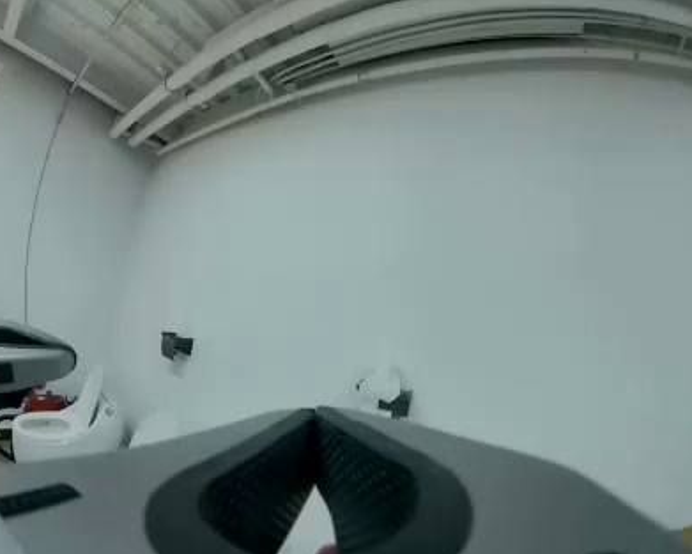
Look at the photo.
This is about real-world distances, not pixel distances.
Operator: Judging from the image, how far is point column 278, row 227 from point column 209, row 133? Reply in plain English.
Robot: Point column 209, row 133 lies at a distance from point column 278, row 227 of about 47.7 in.
Operator: i need the depth for point column 209, row 133
Reply in plain English.
Robot: The camera is separated from point column 209, row 133 by 67.2 in.
Operator: Which is the more faraway one, point column 326, row 207 or point column 146, row 271? Reply in plain English.
Robot: Seen from the camera, of point column 326, row 207 and point column 146, row 271 the further one is point column 146, row 271.
Operator: Would point column 436, row 69 be farther from the viewpoint than point column 69, row 308?
Robot: no
